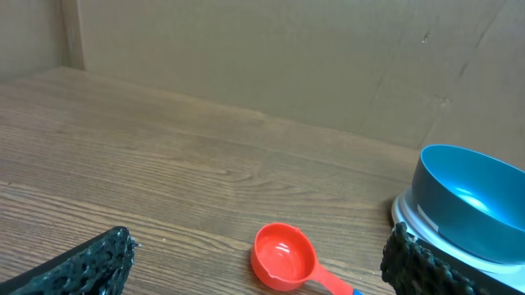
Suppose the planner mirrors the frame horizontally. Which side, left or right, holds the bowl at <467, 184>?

Left.

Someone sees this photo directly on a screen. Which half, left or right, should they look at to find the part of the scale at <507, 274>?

Right.

